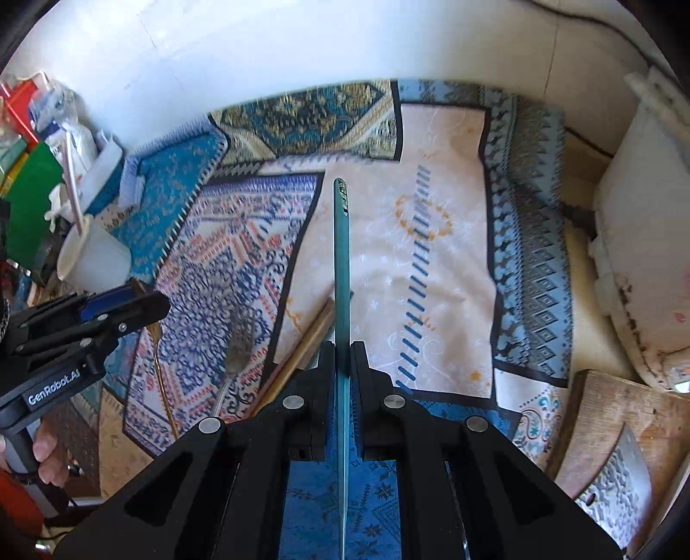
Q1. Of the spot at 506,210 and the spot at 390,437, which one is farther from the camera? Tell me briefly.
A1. The more distant is the spot at 506,210.

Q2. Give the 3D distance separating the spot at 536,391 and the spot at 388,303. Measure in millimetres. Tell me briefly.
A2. It comes to 135 millimetres.

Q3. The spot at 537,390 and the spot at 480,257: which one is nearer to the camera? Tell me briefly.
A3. The spot at 537,390 is the nearer one.

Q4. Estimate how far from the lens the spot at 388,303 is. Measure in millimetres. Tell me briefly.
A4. It's roughly 198 millimetres from the lens.

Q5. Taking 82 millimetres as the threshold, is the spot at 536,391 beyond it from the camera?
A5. Yes

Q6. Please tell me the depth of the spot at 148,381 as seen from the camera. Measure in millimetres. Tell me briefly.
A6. Maybe 214 millimetres.

